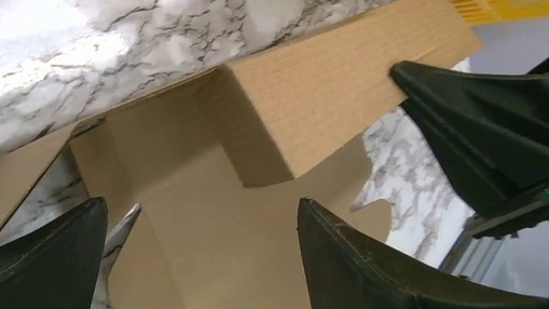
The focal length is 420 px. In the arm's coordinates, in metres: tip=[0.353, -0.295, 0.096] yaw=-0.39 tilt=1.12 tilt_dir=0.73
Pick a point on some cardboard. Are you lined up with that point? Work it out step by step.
Cardboard: at (207, 277)
Where the gripper would land if it went straight down: (98, 202)
Offset right in the image ≈ 0.071 m
Offset up in the image ≈ -0.047 m
Image right, in the arm's axes = (cos(yaw), sin(yaw)) = (cos(-0.39), sin(-0.39)) = (0.925, -0.380)
Image up, in the arm's axes = (-sin(yaw), cos(yaw)) = (0.380, 0.925)
Move = offset right × image right + offset up × image up = 0.071 × (0.925, -0.380) + (-0.047) × (0.380, 0.925) = (0.048, -0.070) m
New position = tip + move = (0.353, -0.295) + (0.048, -0.070) = (0.401, -0.365) m
Distance to move = √(0.048² + (-0.070)²) = 0.085 m
Lined up (within 0.02 m)? 0.085 ≥ 0.02, so no
